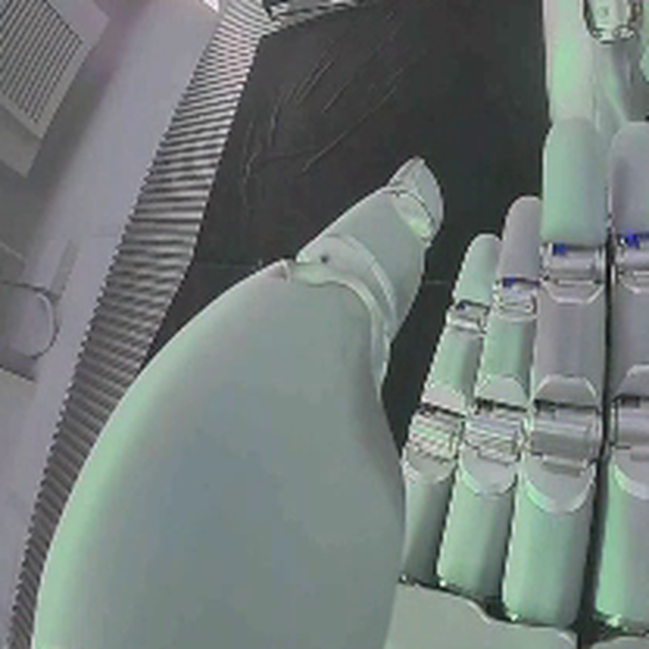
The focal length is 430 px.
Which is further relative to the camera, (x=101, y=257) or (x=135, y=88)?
(x=135, y=88)

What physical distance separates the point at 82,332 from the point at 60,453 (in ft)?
1.202

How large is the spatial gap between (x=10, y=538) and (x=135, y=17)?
2278mm

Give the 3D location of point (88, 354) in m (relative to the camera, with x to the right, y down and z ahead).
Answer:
(-0.855, 0.081, 1.397)

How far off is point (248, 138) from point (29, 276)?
1216 mm

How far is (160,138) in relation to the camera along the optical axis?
1604mm

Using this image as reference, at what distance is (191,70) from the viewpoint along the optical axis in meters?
1.680

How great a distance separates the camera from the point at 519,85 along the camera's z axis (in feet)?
2.808

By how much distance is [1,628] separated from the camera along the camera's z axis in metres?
1.147

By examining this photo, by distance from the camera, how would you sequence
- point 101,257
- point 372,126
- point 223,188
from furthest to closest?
point 101,257, point 223,188, point 372,126

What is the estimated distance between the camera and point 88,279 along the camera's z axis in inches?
60.36

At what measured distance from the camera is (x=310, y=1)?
1.338 meters

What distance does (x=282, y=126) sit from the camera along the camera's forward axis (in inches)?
47.55

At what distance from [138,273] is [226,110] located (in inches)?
21.46

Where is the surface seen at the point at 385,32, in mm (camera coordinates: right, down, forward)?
(171, -692, 1126)

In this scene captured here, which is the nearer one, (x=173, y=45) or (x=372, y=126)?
(x=372, y=126)

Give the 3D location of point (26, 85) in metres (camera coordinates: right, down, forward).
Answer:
(-1.477, -0.943, 1.677)

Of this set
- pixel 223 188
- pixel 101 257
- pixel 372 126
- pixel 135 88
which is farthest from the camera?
pixel 135 88

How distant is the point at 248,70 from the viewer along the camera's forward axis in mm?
1414

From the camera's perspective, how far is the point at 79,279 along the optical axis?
1571 millimetres

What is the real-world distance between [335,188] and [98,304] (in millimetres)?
998

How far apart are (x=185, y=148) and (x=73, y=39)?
1.163m

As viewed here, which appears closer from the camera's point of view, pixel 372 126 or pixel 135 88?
pixel 372 126
